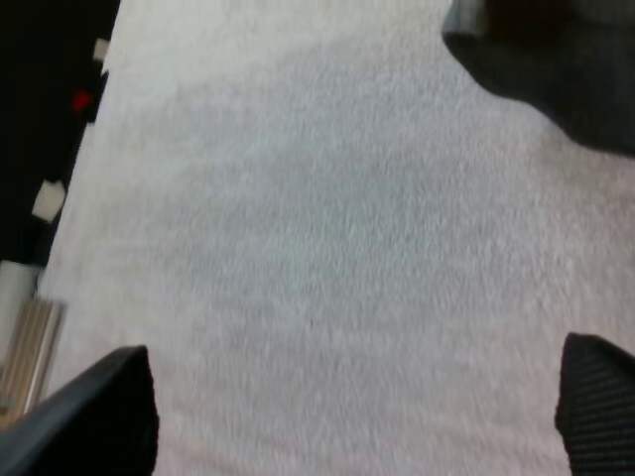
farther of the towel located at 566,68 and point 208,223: point 208,223
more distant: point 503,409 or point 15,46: point 15,46
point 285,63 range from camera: 0.62m
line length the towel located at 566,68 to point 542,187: 0.08m
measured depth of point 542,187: 0.42m
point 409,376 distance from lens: 0.44m
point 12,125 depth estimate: 1.20m
